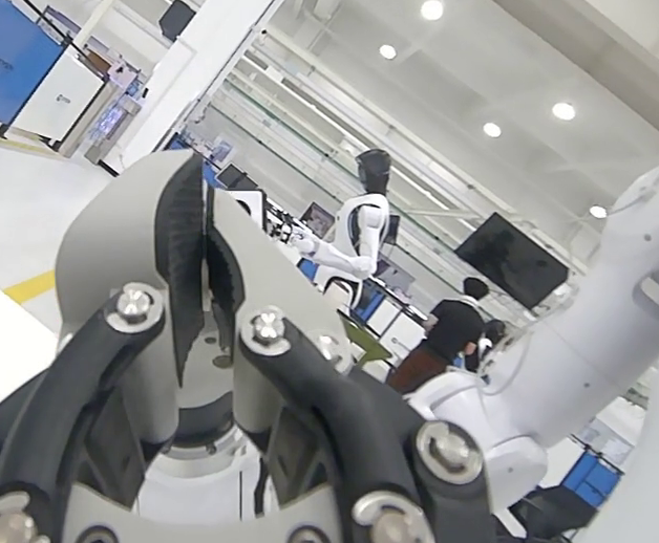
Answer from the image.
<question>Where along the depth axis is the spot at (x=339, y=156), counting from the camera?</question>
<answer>About 591.5 centimetres.</answer>
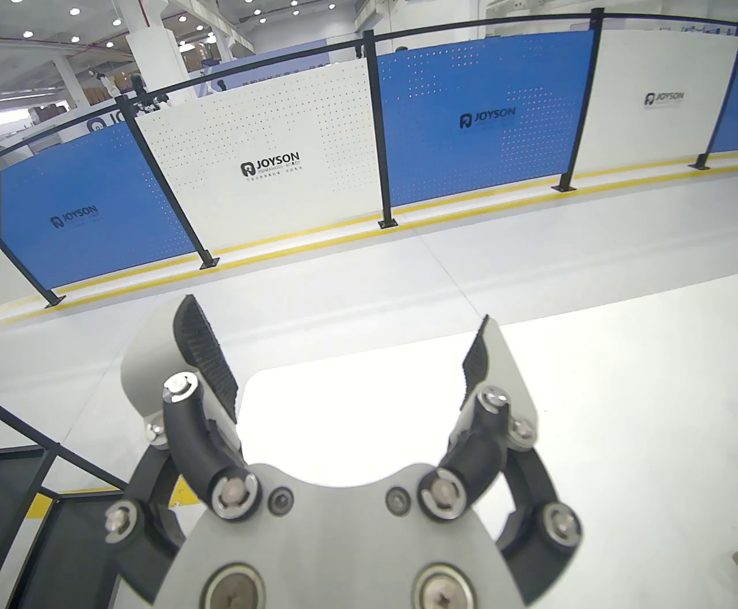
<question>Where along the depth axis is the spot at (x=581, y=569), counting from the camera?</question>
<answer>About 22.8 centimetres.</answer>
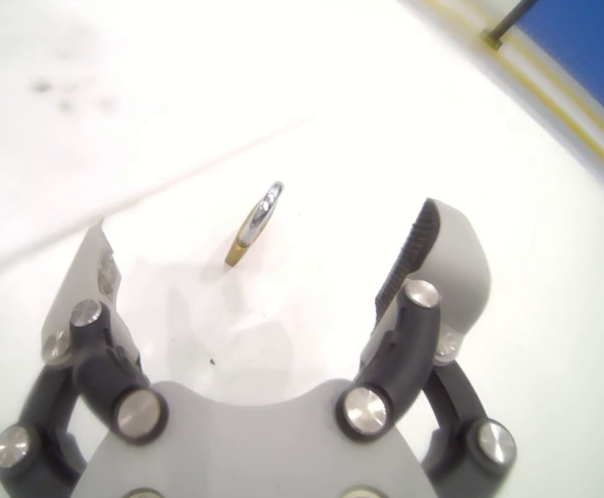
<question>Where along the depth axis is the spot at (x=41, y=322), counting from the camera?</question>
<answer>About 14.7 centimetres.</answer>
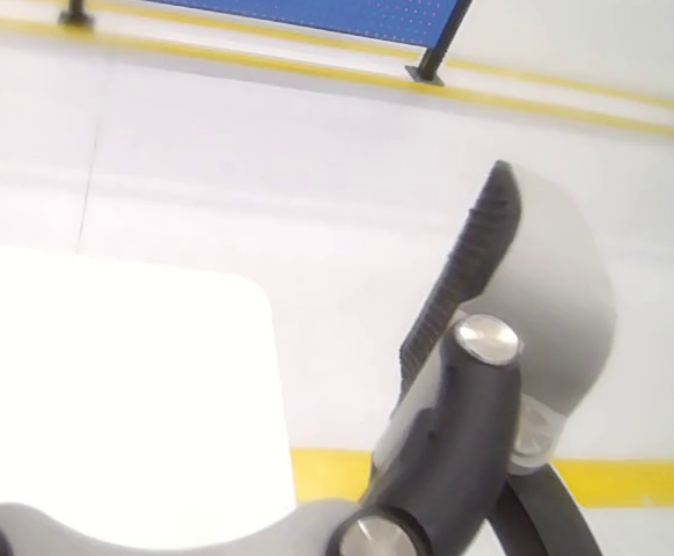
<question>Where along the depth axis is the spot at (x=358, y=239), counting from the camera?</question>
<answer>About 155.6 centimetres.</answer>
